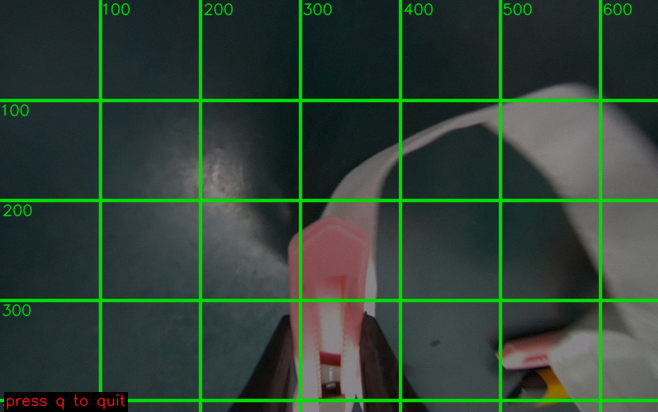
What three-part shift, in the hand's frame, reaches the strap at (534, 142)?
87 mm to the right; 65 mm up; 34 mm forward
